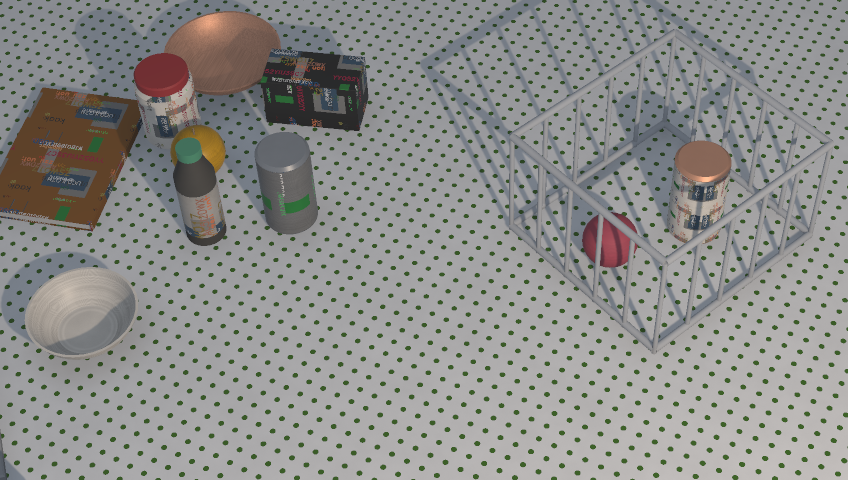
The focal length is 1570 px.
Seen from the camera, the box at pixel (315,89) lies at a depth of 7 feet.
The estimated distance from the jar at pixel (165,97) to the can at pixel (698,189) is 2 feet.
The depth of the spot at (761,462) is 6 feet.
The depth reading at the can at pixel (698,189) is 6 feet.
